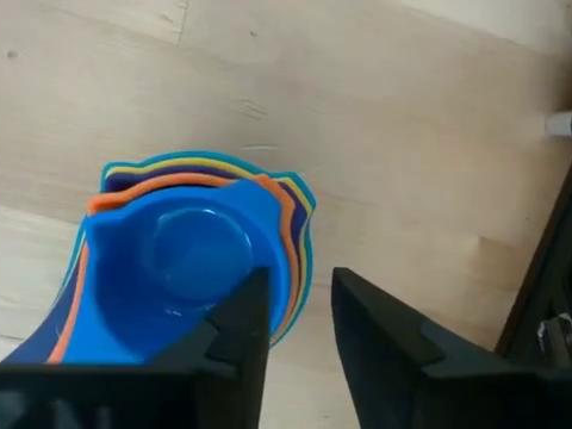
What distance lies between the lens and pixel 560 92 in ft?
0.630

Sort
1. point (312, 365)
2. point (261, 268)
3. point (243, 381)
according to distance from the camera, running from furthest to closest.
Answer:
1. point (312, 365)
2. point (261, 268)
3. point (243, 381)

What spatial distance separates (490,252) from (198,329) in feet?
0.605

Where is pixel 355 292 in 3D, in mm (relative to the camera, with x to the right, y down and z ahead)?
(15, 17, 86)

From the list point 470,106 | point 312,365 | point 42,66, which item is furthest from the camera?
point 312,365

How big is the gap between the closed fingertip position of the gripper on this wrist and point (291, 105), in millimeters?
100

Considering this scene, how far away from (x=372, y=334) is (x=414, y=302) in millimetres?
144

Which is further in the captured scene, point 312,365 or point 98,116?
point 312,365

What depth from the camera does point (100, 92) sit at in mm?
173

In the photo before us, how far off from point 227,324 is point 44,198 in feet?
0.510

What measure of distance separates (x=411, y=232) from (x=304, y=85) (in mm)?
91

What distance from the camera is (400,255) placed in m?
0.202

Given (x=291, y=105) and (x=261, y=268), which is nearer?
(x=261, y=268)

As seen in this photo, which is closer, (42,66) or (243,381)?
(243,381)

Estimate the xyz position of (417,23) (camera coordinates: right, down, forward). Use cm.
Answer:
(6.1, -8.8, 18.0)

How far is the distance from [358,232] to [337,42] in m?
0.091

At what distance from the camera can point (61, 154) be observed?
17.7 centimetres

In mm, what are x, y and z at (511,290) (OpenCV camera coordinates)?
(121, 41, 212)

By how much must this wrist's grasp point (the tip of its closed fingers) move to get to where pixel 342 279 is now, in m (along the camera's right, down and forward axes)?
(0.008, -0.002, -0.014)

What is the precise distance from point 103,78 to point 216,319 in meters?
0.148

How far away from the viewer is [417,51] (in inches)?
7.19

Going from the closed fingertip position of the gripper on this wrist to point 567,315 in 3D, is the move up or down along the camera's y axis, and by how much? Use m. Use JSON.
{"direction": "down", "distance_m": 0.029}

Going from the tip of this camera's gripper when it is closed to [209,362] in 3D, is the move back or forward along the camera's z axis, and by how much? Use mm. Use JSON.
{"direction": "back", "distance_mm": 53}

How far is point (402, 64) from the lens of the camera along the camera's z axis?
0.183 metres

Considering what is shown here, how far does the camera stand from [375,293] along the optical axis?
0.286 ft

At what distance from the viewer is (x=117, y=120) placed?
6.93 inches

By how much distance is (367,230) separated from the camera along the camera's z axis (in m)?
0.197
